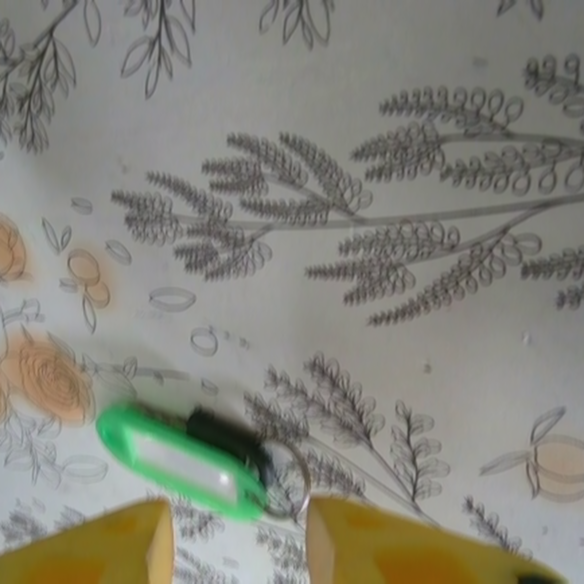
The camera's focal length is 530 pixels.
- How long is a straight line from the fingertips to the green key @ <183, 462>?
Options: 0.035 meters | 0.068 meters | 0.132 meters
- 0.035 meters
